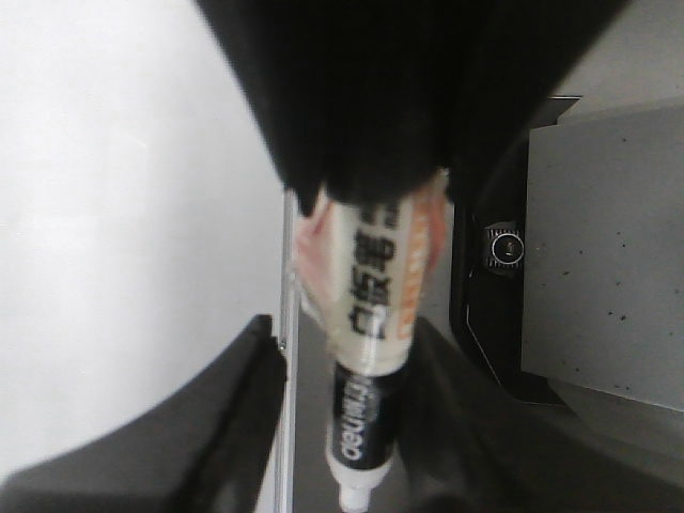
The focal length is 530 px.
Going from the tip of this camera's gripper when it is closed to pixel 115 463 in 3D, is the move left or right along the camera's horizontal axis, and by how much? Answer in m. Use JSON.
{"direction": "left", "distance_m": 0.024}

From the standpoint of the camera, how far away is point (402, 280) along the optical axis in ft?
0.27

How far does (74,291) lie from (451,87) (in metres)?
0.23

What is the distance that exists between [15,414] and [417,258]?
22.0cm

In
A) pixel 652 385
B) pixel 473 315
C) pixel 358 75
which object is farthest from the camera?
pixel 473 315

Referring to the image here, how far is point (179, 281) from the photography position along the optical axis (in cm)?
28.4

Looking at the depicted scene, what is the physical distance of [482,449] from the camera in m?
0.06

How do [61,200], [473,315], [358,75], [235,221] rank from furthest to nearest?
[473,315] > [235,221] > [61,200] > [358,75]

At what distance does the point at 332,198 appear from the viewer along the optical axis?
0.261ft

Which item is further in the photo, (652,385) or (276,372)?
(652,385)

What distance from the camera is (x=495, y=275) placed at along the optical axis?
0.84 meters

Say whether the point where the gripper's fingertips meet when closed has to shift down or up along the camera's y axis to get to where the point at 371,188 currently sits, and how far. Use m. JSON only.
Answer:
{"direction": "up", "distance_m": 0.040}

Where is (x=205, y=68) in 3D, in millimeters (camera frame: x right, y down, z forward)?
(-74, -90, 287)

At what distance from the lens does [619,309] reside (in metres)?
0.59

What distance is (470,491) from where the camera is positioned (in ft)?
0.20

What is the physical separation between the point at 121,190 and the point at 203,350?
0.334ft

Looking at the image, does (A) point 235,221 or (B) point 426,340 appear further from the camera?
(A) point 235,221

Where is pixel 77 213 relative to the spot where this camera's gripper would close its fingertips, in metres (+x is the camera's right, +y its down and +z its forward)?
(-0.119, -0.043, 0.122)

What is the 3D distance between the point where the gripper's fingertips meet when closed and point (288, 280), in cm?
23.5

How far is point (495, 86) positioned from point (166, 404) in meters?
0.06

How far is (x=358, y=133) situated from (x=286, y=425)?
329 mm

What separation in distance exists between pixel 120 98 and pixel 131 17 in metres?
0.04

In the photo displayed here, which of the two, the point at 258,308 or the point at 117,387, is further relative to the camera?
the point at 258,308

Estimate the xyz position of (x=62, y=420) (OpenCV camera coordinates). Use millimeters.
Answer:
(-127, 84, 242)

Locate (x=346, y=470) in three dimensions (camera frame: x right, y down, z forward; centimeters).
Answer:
(0.1, 4.6, 10.4)

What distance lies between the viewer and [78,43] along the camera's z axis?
9.09 inches

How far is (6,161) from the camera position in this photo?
215mm
